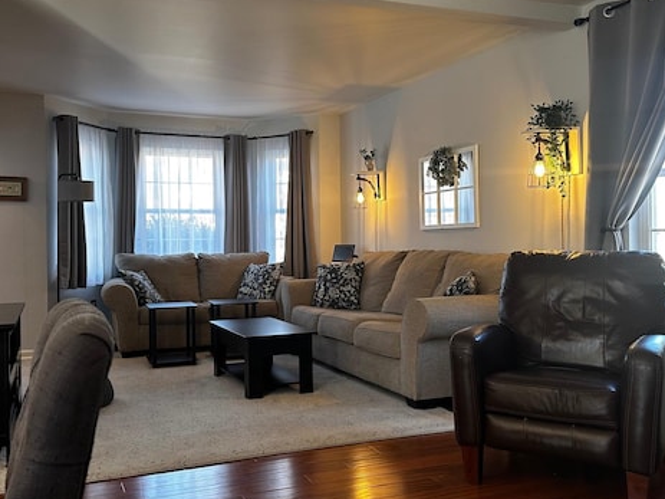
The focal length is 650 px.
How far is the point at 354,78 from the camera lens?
18.3 feet

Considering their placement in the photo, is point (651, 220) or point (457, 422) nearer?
point (457, 422)

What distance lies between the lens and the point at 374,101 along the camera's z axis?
21.1 ft

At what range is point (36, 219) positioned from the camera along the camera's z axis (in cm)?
589

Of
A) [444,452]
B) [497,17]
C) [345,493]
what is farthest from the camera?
[497,17]

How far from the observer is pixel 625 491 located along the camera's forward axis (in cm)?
272

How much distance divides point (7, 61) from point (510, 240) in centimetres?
397

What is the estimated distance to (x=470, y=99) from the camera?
16.4ft

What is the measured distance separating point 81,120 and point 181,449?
4.34 metres

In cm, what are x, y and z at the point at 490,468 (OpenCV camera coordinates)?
(73, 100, 302)

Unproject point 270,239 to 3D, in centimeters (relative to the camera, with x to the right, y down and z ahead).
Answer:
(-70, -11, 728)

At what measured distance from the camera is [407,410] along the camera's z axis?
3909 mm

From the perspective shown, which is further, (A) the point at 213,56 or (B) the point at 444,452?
(A) the point at 213,56

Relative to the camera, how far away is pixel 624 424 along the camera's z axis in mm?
2510

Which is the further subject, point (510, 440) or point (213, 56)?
point (213, 56)

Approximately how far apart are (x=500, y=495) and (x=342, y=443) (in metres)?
0.90

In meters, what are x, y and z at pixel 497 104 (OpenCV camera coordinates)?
(1.19, -1.05, 4.70)

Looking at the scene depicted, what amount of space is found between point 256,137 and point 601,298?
4.96 meters

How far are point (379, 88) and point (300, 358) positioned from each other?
2819 millimetres

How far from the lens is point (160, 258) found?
6.49m

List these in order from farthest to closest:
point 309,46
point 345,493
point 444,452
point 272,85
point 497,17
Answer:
point 272,85, point 309,46, point 497,17, point 444,452, point 345,493

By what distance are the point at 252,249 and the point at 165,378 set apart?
8.72 ft

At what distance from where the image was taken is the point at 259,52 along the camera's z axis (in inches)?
188
